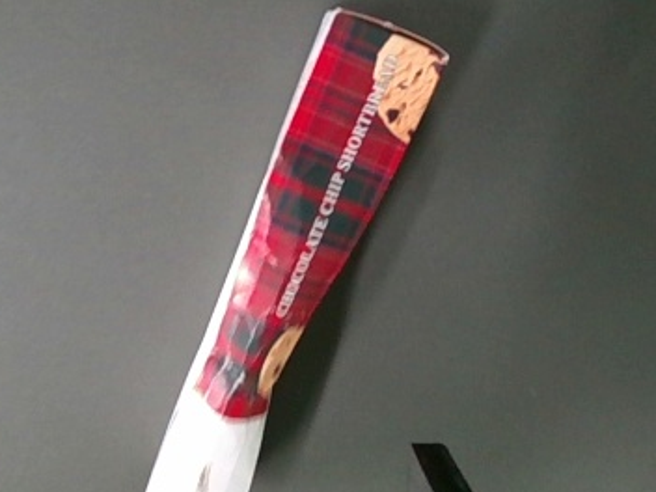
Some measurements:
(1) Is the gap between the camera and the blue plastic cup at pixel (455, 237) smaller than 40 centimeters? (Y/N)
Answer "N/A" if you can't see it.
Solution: N/A
(2) Need depth of pixel (174, 45) from the camera.
Solution: 30.3 centimeters.
(3) Is the gap between the camera and the box at pixel (287, 304) smaller than 10 centimeters? (Y/N)
Answer "N/A" if you can't see it.
Solution: N.
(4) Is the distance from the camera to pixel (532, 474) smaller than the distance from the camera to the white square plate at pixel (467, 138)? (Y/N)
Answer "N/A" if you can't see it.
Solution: N/A
